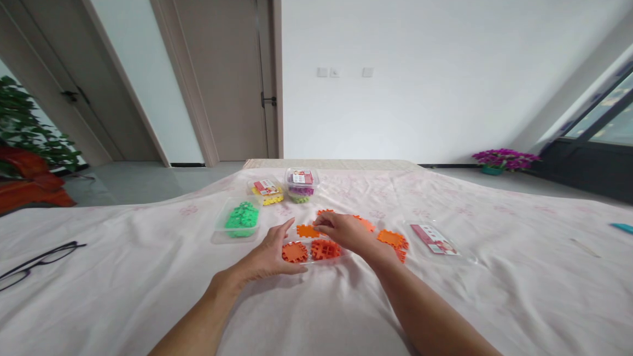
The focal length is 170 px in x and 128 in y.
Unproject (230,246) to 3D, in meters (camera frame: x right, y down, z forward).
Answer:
(-0.204, 0.213, 0.379)

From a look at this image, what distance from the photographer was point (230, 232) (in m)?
0.415

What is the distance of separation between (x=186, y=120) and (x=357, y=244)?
2094 millimetres

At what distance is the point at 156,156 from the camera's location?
1.908 metres

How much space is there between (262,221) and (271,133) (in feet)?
5.845

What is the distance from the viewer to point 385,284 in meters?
0.275

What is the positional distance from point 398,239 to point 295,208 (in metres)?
0.299

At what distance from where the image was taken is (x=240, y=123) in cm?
181.4

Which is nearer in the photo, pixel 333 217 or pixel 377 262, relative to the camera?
pixel 377 262

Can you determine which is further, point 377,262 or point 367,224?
point 367,224

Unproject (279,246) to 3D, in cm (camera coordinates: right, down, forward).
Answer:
(-7.4, 17.5, 32.0)

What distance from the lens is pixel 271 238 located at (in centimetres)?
33.7

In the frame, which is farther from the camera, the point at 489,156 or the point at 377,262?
the point at 489,156

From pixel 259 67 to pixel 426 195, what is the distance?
192.3 cm

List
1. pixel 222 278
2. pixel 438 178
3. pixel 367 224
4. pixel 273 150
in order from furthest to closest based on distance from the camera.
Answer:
1. pixel 273 150
2. pixel 438 178
3. pixel 367 224
4. pixel 222 278

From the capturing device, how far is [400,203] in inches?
25.12

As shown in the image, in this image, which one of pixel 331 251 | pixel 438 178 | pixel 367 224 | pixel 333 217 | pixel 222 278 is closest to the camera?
pixel 222 278

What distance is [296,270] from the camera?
0.298 metres

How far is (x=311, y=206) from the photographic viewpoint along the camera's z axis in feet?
1.859

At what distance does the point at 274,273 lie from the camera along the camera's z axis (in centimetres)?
28.5

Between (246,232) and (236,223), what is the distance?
0.043m

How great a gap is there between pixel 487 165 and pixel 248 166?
2818 millimetres

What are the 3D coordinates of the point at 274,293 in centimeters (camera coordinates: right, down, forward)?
(-7.8, 28.0, 30.3)
